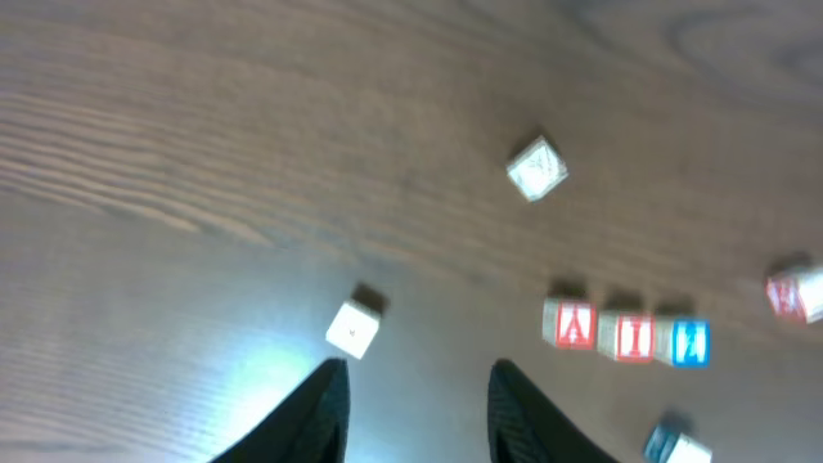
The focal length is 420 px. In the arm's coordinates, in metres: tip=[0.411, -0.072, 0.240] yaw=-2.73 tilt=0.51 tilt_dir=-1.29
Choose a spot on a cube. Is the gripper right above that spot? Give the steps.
Cube: at (538, 171)
Spot straight below the gripper: (391, 287)
Error right in the picture ≈ 0.112 m
Error up in the picture ≈ 0.091 m
Picture right, in the arm's axes = (cos(yaw), sin(yaw)) = (cos(-2.73), sin(-2.73)) = (-0.916, -0.400)
Picture up, in the arm's axes = (-sin(yaw), cos(yaw)) = (0.400, -0.916)
Move = error right · picture right + error up · picture up = 0.112 · (-0.916, -0.400) + 0.091 · (0.400, -0.916) = (-0.066, -0.128) m
Target = tip + move = (0.411, -0.072) + (-0.066, -0.128) = (0.345, -0.200) m
Distance to move = √((-0.066)² + (-0.128)²) = 0.144 m
Lined up (within 0.02 m)? 0.144 ≥ 0.02, so no
